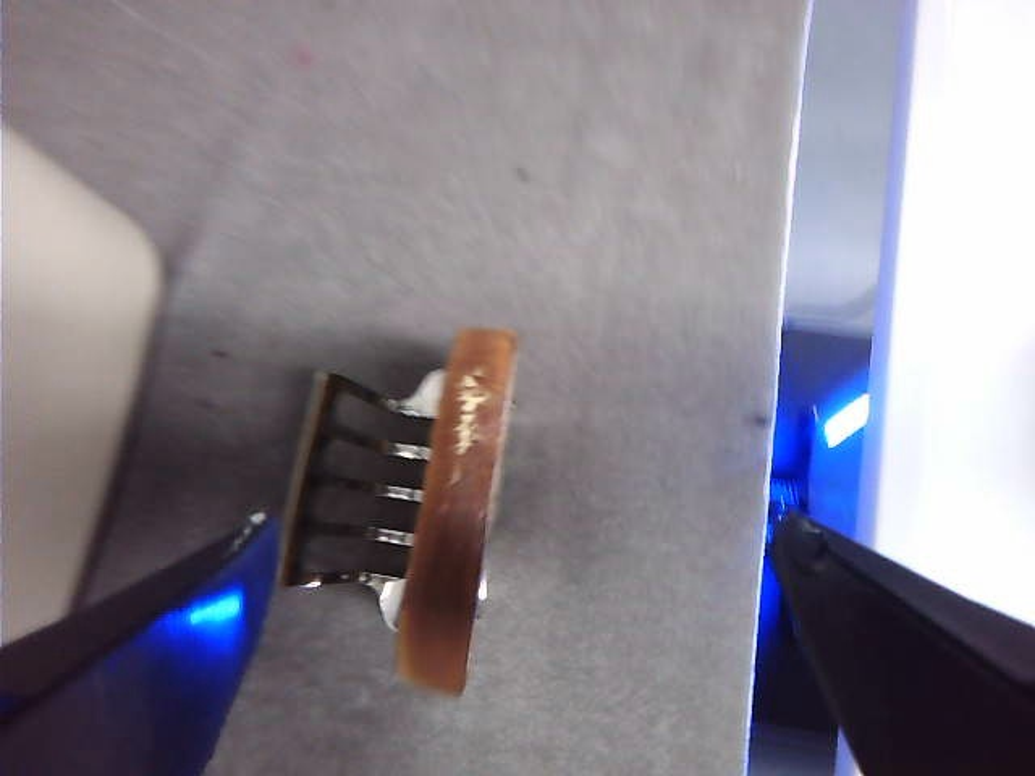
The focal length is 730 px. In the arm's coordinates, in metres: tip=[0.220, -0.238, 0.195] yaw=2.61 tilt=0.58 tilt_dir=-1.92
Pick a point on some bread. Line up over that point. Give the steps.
Bread: pixel (463, 500)
Where the gripper would land: (584, 542)
Offset right in the image ~ -0.023 m
Offset up in the image ~ 0.010 m
Image right, in the arm's axes = (cos(yaw), sin(yaw)) = (cos(2.61), sin(2.61)) = (-0.862, 0.507)
Image up, in the arm's axes = (-sin(yaw), cos(yaw)) = (-0.507, -0.862)
Move = offset right * image right + offset up * image up = -0.023 * (-0.862, 0.507) + 0.010 * (-0.507, -0.862) = (0.015, -0.020) m
New position = tip + move = (0.220, -0.238) + (0.015, -0.020) = (0.235, -0.258) m
Length of the move = sqrt(0.015**2 + (-0.020)**2) = 0.025 m
Lined up to begin with (within 0.02 m)? 0.025 >= 0.02, so no
